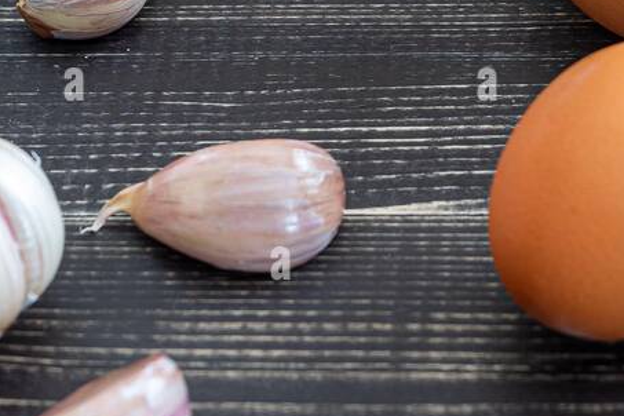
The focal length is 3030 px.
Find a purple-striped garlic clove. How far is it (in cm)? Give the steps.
Location: (241, 205)
Edges: (99, 211), (345, 201)
Size in pixels = √((345 - 99)² + (211 - 201)²) = 246 px
Real size ≈ 4.3 cm
Distance = focal length × real size / size in pixels = 3030 × 4.3 / 246 = 53.0 cm
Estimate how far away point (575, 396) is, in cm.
49.8
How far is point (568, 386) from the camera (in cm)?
50.0
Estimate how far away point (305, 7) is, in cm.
58.9
